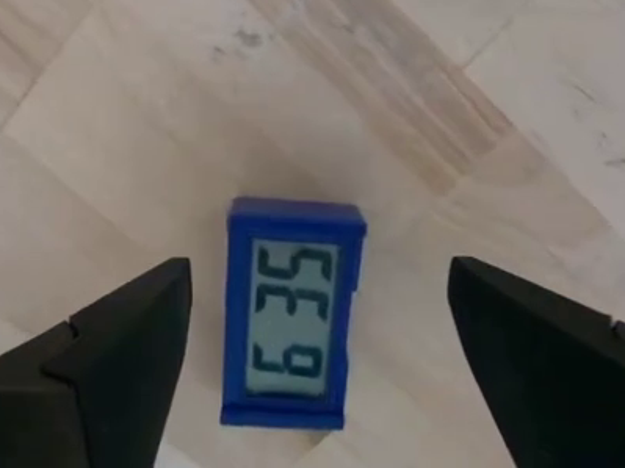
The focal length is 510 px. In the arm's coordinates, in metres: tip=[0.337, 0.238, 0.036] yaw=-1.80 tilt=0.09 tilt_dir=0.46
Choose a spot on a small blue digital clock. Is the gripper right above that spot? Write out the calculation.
Small blue digital clock: at (293, 315)
Going straight down, the gripper lands at: (315, 241)
Gap right in the image ≈ -0.005 m
Gap up in the image ≈ -0.022 m
Image right, in the arm's axes = (cos(yaw), sin(yaw)) = (cos(-1.80), sin(-1.80)) = (-0.227, -0.974)
Image up, in the arm's axes = (-sin(yaw), cos(yaw)) = (0.974, -0.227)
Move = gap right * image right + gap up * image up = -0.005 * (-0.227, -0.974) + (-0.022) * (0.974, -0.227) = (-0.020, 0.010) m
Goal = tip + move = (0.337, 0.238) + (-0.020, 0.010) = (0.317, 0.248) m
Length of the move = sqrt((-0.020)^2 + 0.010^2) = 0.022 m
Lined up (within 0.02 m)? 0.022 >= 0.02, so no
